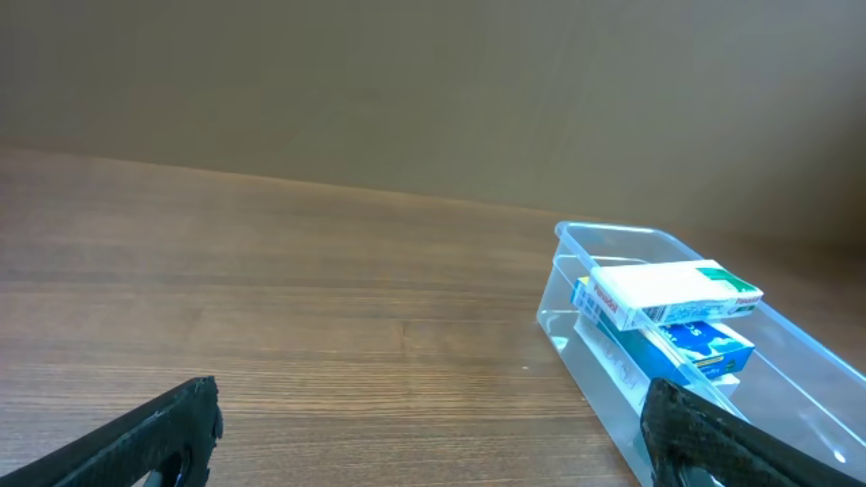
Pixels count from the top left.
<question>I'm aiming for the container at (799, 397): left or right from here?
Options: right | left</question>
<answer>right</answer>
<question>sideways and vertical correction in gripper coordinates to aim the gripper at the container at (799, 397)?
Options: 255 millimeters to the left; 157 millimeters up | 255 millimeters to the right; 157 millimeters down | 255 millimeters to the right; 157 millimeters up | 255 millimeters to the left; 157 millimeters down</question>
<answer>255 millimeters to the right; 157 millimeters down</answer>
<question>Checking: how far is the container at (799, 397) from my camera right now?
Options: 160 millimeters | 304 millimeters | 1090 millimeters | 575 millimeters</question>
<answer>304 millimeters</answer>
